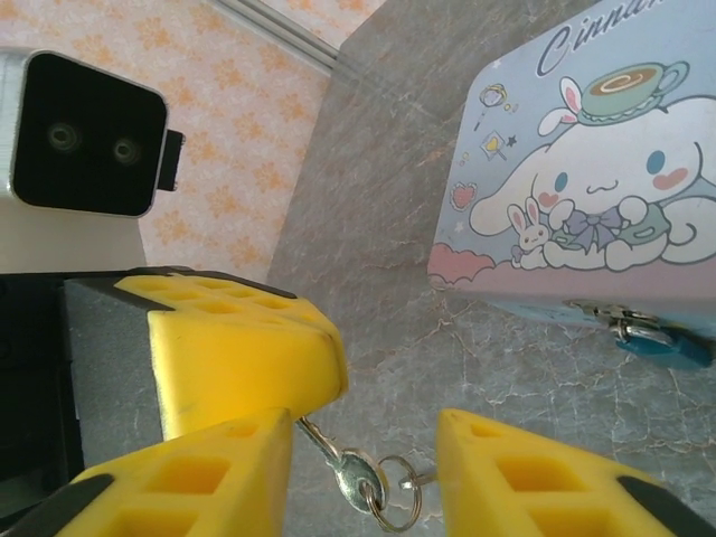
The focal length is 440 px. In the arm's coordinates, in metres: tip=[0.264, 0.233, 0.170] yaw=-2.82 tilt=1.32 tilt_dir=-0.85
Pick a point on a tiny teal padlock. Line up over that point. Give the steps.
Tiny teal padlock: at (665, 347)
Spot straight below the gripper: (713, 499)
Error right in the image ≈ 0.017 m, after correcting for the viewing angle (in raw pixels, the point is left of the landing spot)
Error up in the image ≈ 0.046 m
Image right, in the arm's axes = (cos(yaw), sin(yaw)) = (cos(-2.82), sin(-2.82)) = (-0.949, -0.316)
Image up, in the arm's axes = (-sin(yaw), cos(yaw)) = (0.316, -0.949)
Move = error right × image right + error up × image up = 0.017 × (-0.949, -0.316) + 0.046 × (0.316, -0.949) = (-0.002, -0.049) m
Target = tip + move = (0.264, 0.233) + (-0.002, -0.049) = (0.262, 0.184) m
Length of the move = √((-0.002)² + (-0.049)²) = 0.049 m
Already lined up (within 0.02 m)? 0.049 ≥ 0.02, so no
